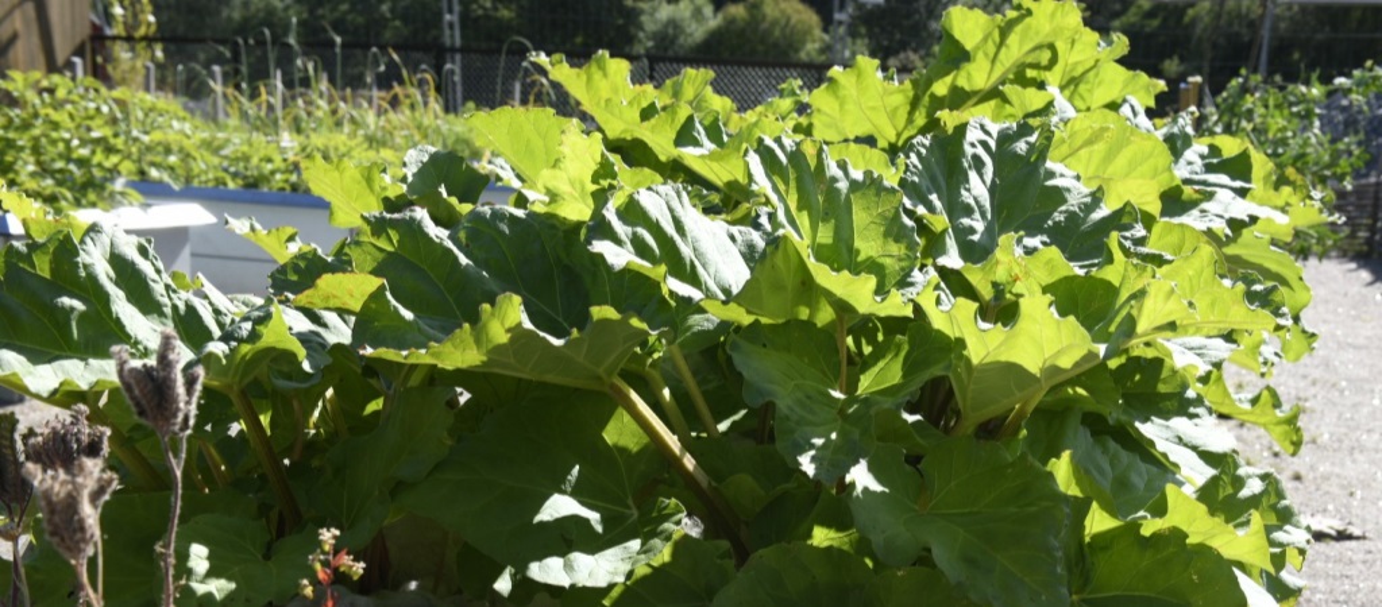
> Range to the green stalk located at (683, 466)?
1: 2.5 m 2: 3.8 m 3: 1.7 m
1
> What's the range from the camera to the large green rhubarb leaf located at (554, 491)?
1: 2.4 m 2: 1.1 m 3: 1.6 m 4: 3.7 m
1
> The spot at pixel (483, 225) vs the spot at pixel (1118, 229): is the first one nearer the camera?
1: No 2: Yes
2
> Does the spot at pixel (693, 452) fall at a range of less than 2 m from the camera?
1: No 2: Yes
1
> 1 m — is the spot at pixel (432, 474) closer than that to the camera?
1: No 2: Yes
1
